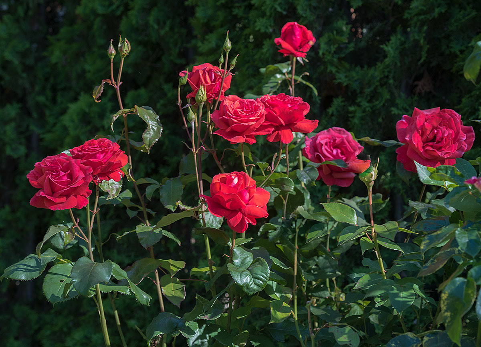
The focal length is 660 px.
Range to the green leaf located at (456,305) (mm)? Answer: It's roughly 797 mm from the lens.
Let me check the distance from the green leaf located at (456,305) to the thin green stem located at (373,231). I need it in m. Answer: About 0.245 m, straight-line.
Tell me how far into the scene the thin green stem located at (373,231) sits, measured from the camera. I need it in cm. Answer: I'd say 102.5 cm.
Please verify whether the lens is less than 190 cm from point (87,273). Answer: Yes
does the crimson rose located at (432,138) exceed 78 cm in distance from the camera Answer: Yes
